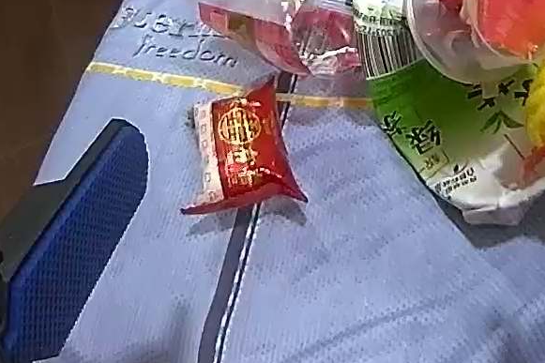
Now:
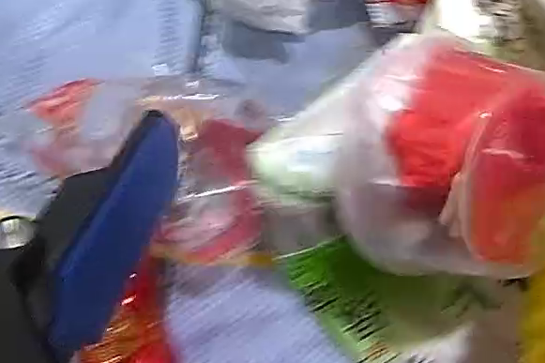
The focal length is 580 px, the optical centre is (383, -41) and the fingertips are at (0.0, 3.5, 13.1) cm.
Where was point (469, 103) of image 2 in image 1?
out of view
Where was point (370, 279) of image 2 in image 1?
[428, 113]
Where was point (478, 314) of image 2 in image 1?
[505, 132]
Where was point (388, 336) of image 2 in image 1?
[441, 150]
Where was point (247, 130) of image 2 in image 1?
[351, 14]
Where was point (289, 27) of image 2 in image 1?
out of view
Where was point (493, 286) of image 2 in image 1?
[515, 110]
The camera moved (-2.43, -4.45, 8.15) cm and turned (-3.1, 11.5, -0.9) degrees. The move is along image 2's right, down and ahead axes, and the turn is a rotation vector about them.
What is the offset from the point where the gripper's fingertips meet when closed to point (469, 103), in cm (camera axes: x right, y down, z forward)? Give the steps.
In image 1: out of view, so can't triangulate
Estimated depth: about 11.3 cm
Right of the camera = (x - centre x) * depth / focal length = (469 - 383) * 11.3 / 580 = 1.7 cm
Down from the camera = (y - centre y) * depth / focal length = (103 - (-41)) * 11.3 / 580 = 2.8 cm
From the fingertips = (right, down, depth) - fingertips = (1.7, 2.8, 11.3) - (0.0, 3.5, 13.1) = (1.7, -0.7, -1.8) cm
Would closing now pinch that exact spot? maybe
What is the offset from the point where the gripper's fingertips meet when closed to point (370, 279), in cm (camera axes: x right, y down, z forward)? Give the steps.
In image 1: (428, 113)
Lens distortion: too large to triangulate
Estimated depth: about 14.7 cm
Right of the camera: about -0.4 cm
Down from the camera: about 9.1 cm
From the fingertips = (right, down, depth) - fingertips = (-0.4, 9.1, 14.7) - (0.0, 3.5, 13.1) = (-0.4, 5.6, 1.6) cm
Would closing now pinch that exact spot? no
